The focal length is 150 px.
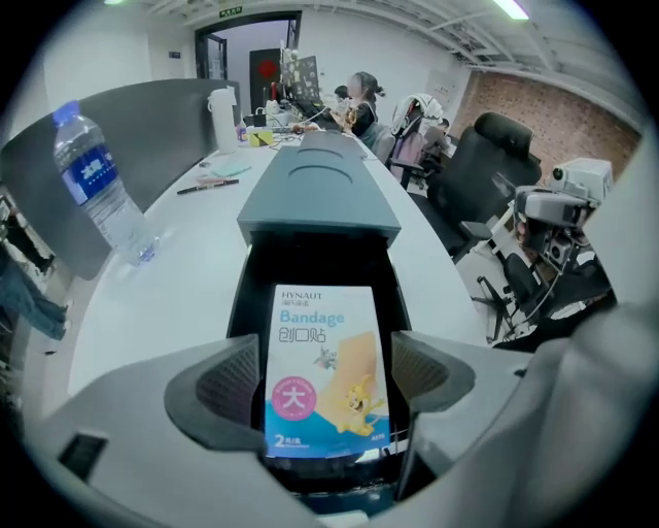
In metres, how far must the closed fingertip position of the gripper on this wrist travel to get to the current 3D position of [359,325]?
0.03

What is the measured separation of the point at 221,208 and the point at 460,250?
2.889 feet

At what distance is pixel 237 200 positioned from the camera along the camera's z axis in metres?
0.24

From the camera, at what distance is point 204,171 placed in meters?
0.31

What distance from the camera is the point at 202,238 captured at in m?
0.18

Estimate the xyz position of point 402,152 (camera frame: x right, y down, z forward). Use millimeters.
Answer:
(643, -973, 1132)

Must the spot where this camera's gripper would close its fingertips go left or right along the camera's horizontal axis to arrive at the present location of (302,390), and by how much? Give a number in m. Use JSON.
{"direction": "left", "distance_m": 0.028}

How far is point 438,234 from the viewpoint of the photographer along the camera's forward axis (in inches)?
26.76

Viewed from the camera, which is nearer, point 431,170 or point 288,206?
point 288,206

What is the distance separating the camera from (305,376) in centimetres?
10.1

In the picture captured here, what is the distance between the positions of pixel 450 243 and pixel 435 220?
0.594 feet

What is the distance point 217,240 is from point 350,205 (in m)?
0.18

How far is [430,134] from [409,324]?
2606mm

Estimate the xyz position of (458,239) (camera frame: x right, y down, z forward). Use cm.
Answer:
(68.5, -11.8, 68.0)

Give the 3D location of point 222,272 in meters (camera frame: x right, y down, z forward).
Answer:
(-0.124, 0.012, 0.160)

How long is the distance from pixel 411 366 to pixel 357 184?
0.624ft

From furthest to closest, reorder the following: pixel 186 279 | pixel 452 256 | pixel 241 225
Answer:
pixel 452 256 → pixel 186 279 → pixel 241 225

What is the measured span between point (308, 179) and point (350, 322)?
0.16 metres

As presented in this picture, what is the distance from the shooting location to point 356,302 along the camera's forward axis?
14.2 cm

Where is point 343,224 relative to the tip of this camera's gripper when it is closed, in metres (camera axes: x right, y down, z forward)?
(0.004, -0.086, 0.020)

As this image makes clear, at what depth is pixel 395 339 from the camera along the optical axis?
0.08 meters

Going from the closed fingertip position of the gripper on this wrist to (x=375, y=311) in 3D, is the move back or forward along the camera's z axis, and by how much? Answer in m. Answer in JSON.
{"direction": "forward", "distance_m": 0.029}

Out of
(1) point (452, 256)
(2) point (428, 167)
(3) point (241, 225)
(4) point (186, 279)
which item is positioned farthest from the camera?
(2) point (428, 167)

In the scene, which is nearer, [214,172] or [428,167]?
[214,172]

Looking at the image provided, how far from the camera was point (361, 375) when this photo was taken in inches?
4.14

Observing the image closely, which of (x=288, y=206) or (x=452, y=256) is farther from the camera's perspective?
(x=452, y=256)

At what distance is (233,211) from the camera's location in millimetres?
225
